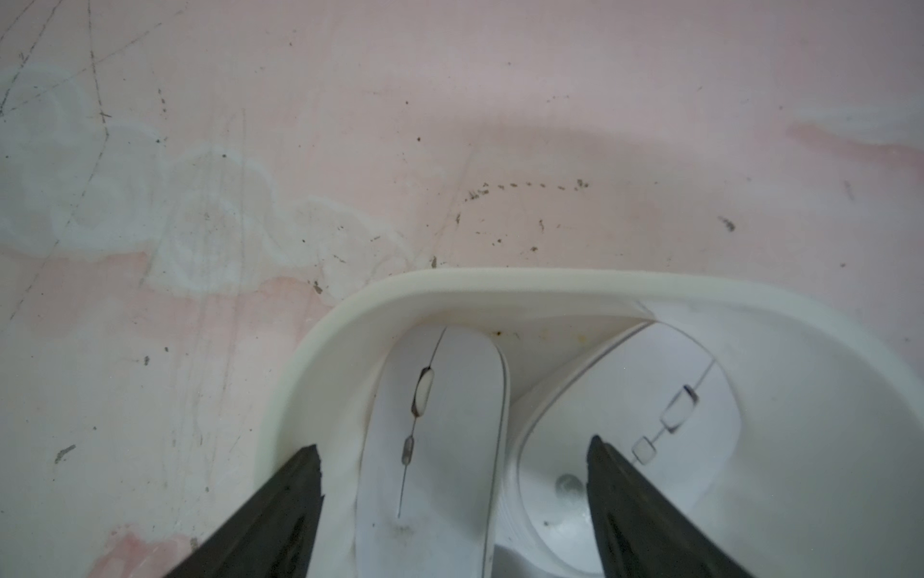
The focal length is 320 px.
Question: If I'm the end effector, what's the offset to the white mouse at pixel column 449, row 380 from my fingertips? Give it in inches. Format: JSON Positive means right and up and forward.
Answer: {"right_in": 0, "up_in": 0, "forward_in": 1}

